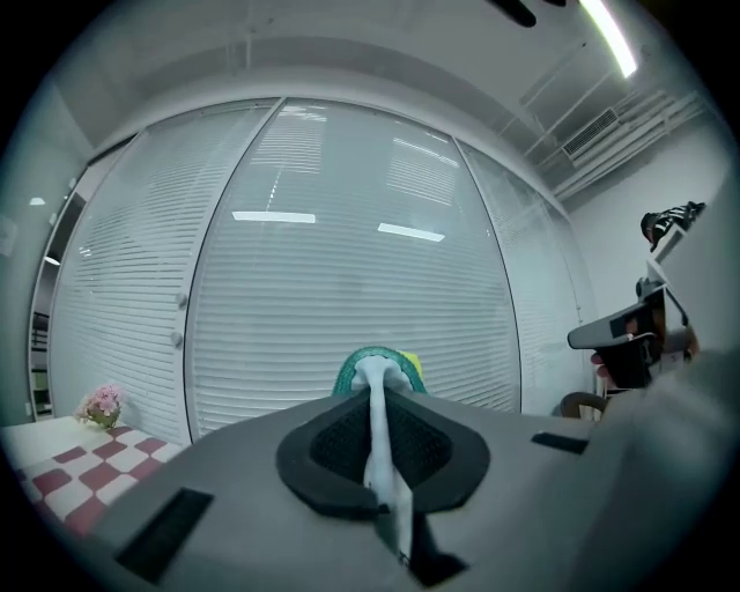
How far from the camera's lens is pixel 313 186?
0.497 metres

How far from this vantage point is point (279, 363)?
1.184 ft

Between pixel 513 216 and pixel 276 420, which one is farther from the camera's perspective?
pixel 513 216

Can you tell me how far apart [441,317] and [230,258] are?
2.019 feet

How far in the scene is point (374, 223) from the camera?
52.4 centimetres

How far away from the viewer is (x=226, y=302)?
353 mm

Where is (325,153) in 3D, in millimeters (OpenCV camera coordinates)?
(-182, -564, 547)

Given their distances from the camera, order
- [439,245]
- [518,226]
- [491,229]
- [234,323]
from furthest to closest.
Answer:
1. [518,226]
2. [491,229]
3. [439,245]
4. [234,323]

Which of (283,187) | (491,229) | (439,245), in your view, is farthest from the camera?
(491,229)

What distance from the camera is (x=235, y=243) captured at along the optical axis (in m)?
0.389

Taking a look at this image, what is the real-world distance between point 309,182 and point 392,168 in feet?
1.142

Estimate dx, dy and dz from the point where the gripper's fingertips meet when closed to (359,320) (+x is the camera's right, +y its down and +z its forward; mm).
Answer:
(-43, 2, 329)

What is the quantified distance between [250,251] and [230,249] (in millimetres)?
59

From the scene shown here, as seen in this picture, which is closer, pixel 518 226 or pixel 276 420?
pixel 276 420

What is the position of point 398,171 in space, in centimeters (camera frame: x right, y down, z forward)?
(10.5, -52.3, 62.0)

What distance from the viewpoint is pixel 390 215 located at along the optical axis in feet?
1.804

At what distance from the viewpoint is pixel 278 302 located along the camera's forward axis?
39.3 cm

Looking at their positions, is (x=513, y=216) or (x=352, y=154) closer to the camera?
(x=352, y=154)

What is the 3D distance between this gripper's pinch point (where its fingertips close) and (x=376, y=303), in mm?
355

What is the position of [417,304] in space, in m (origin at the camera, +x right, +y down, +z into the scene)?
(0.131, 0.016, 0.497)

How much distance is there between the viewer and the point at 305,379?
0.369m

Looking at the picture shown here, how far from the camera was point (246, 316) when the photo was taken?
0.363 metres

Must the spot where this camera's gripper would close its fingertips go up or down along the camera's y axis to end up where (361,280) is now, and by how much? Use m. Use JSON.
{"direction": "up", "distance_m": 0.104}

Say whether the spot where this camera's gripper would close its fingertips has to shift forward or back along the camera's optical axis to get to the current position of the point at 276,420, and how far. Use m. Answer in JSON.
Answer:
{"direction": "back", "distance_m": 0.043}

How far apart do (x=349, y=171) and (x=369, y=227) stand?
0.256m

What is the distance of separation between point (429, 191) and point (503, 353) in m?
0.702

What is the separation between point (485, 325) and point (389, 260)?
0.406 m
